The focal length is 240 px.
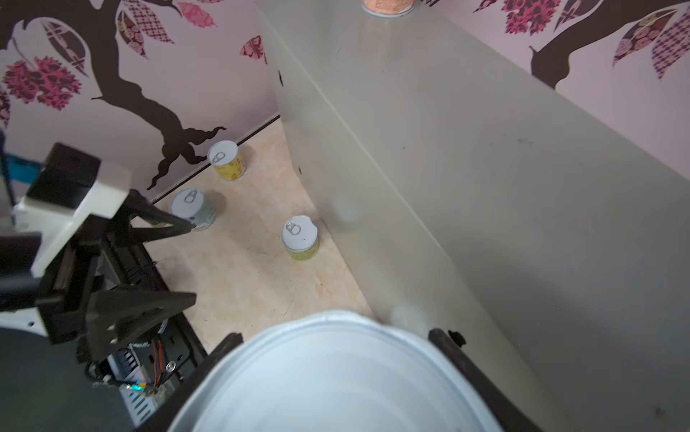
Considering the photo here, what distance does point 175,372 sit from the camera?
1.413 feet

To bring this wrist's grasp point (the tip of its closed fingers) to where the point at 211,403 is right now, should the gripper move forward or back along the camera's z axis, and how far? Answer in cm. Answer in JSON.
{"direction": "back", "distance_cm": 2.5}

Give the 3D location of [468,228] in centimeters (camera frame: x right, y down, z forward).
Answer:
(9.8, 1.6, 17.7)

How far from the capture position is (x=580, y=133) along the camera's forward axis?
218 millimetres

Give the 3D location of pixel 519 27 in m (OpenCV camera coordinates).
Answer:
(0.344, -0.308, 0.450)

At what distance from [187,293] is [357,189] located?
0.197 m

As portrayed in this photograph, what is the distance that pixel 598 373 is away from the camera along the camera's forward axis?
0.439 feet

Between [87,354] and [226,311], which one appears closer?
[87,354]

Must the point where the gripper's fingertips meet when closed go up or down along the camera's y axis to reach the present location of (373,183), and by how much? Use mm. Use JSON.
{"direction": "up", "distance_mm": 69}

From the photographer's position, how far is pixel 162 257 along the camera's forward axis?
0.538 meters

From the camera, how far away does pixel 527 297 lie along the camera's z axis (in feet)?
0.503

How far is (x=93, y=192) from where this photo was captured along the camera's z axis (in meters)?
0.169

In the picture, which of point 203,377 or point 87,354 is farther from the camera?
point 87,354

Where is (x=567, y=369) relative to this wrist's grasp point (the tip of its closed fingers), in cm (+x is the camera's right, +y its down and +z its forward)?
(13.1, 3.6, 4.0)

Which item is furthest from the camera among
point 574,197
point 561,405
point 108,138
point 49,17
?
point 108,138

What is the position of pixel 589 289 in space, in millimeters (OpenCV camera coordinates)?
(163, 51, 155)

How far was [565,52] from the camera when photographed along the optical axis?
427 mm

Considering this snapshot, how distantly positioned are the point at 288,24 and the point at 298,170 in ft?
0.981

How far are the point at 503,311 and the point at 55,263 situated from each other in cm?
32.7

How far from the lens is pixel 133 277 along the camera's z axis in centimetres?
50.9

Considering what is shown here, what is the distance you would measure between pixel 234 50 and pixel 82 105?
0.326m

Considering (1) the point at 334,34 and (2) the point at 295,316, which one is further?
(2) the point at 295,316

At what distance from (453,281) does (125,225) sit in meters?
0.331

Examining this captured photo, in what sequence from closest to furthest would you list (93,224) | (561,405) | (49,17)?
(561,405) → (93,224) → (49,17)

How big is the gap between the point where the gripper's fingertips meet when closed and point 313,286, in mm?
424

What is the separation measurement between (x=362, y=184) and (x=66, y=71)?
0.559 meters

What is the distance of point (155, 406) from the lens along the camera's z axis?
1.333 feet
